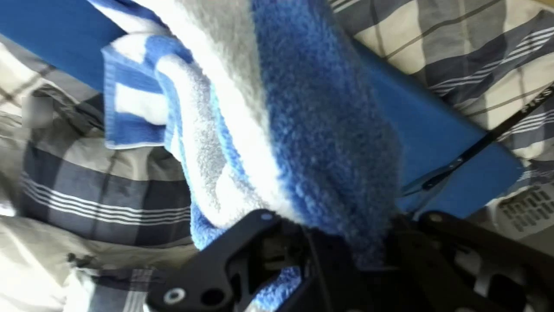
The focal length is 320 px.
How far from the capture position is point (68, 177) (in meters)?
0.55

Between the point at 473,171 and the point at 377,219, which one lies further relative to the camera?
the point at 473,171

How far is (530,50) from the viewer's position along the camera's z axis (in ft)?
2.12

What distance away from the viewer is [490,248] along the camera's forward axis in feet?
0.34

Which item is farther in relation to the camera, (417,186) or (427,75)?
(417,186)

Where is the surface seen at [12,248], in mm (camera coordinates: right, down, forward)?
(-452, 154, 541)

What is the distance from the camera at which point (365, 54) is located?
1.973 feet

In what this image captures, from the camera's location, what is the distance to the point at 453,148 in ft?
2.66

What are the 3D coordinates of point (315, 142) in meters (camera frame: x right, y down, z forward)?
(0.014, -0.006, 0.117)

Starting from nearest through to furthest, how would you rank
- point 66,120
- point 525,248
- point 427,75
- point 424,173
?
1. point 525,248
2. point 66,120
3. point 427,75
4. point 424,173

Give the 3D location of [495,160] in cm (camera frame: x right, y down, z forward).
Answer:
(59.3, 0.9, 86.9)

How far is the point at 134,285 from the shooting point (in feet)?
1.91

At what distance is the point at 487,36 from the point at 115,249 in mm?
840

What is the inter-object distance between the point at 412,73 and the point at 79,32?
60.1 centimetres

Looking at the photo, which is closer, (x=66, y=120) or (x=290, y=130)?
(x=290, y=130)

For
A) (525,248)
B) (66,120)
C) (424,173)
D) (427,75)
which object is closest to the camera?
(525,248)

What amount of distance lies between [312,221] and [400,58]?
2.014ft

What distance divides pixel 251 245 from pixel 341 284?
0.04 meters

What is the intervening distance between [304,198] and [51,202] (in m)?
0.61

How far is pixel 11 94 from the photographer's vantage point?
530 mm

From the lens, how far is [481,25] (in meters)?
0.61

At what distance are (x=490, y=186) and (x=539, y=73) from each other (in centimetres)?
37.2

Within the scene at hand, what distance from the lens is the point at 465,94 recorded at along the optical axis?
2.339 ft
